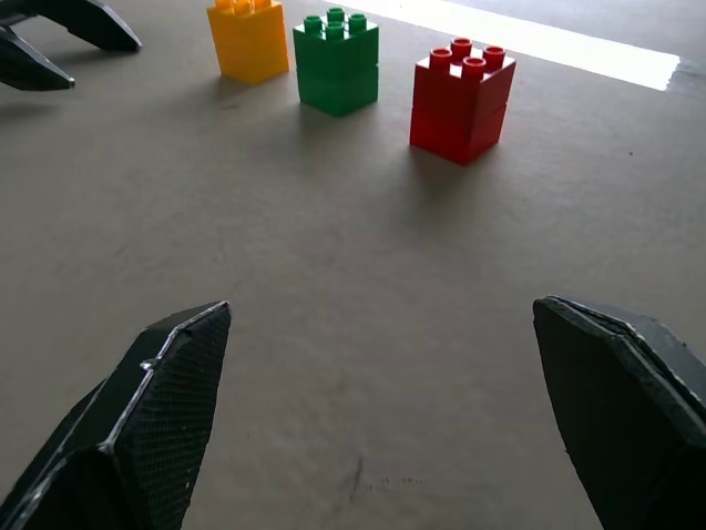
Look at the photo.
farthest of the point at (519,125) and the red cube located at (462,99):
The point at (519,125)
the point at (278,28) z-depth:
267 millimetres
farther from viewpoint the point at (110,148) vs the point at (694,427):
The point at (110,148)
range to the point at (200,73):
296 millimetres
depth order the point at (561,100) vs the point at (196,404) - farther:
The point at (561,100)
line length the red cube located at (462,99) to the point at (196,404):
166 millimetres
